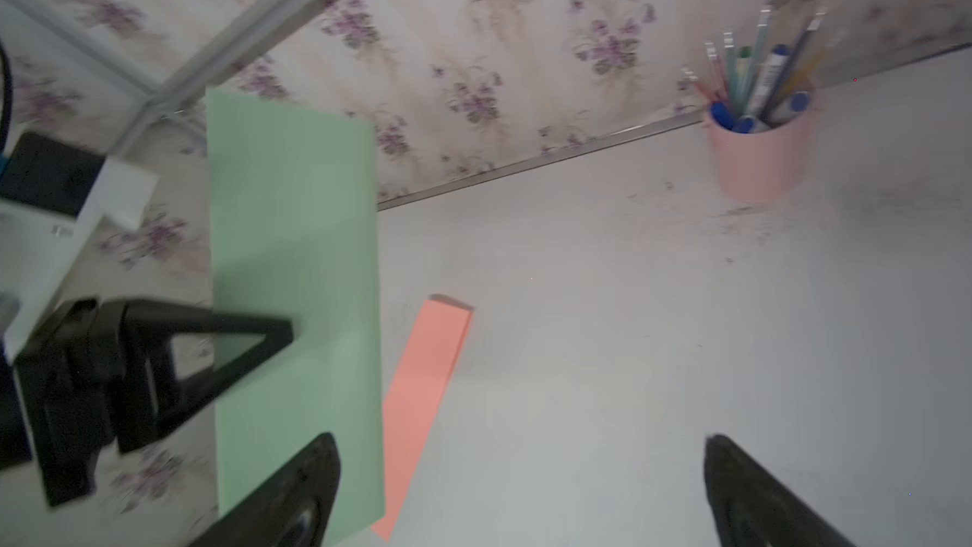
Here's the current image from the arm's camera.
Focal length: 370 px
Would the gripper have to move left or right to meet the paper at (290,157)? Left.
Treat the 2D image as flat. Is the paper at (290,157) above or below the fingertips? Above.
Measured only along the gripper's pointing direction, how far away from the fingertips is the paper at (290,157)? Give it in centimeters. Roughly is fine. 18cm.
